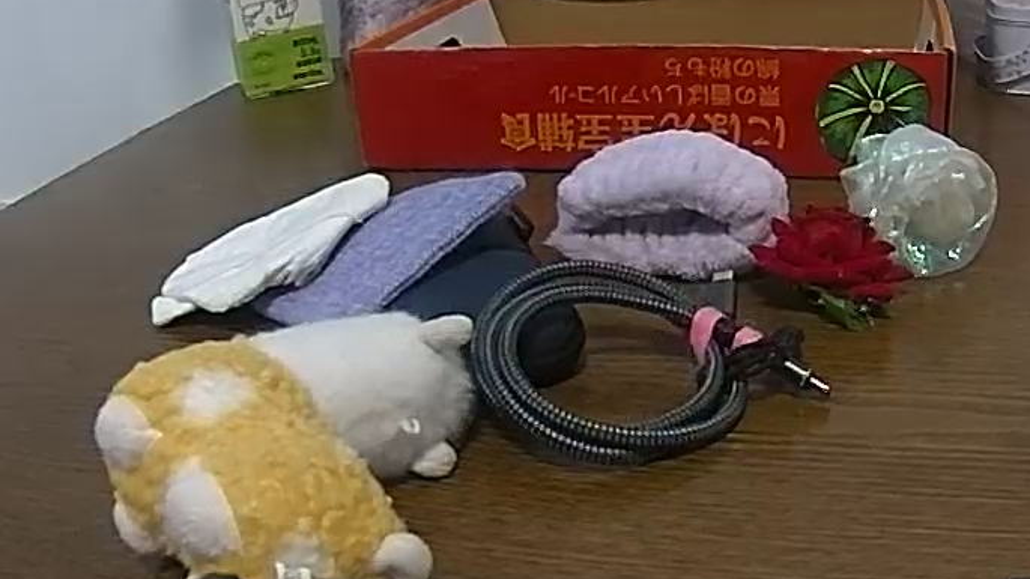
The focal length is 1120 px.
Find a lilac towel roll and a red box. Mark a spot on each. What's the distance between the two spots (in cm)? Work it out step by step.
Lilac towel roll: pixel (671, 205), depth: about 45.1 cm
Red box: pixel (513, 75), depth: about 58.7 cm
Gap across the image: about 11.5 cm
Depth gap = 58.7 - 45.1 = 13.6 cm
Straight-line distance = sqrt(gap across the image^2 + depth gap^2) = sqrt(11.5^2 + 13.6^2) = 17.8 cm
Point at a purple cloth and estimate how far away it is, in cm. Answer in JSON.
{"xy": [420, 224], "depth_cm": 43.0}
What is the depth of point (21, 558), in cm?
31.0
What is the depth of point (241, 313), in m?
0.458
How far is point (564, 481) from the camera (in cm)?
34.2
